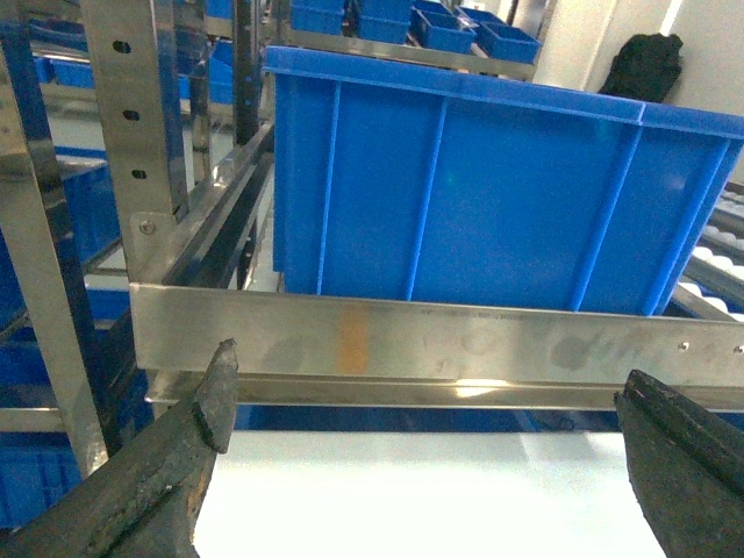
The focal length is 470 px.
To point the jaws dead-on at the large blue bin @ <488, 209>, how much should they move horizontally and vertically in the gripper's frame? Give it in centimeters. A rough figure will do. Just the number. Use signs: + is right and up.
(7, -5)
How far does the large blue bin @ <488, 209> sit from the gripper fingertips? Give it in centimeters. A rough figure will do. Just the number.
25
